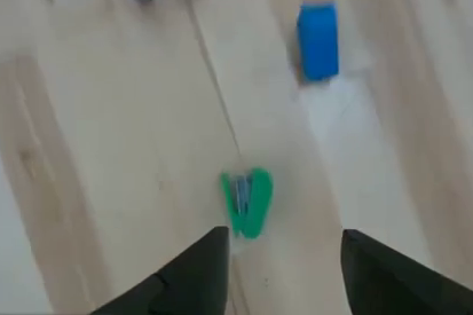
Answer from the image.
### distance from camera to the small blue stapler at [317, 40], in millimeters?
195 millimeters

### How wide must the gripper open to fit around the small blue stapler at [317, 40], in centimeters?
2.2 centimeters

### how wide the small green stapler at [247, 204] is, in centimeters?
2.6 centimeters

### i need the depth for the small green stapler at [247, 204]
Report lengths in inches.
8.0 inches

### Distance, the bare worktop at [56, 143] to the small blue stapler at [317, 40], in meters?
0.157 meters

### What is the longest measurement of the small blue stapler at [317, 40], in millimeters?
41 millimeters

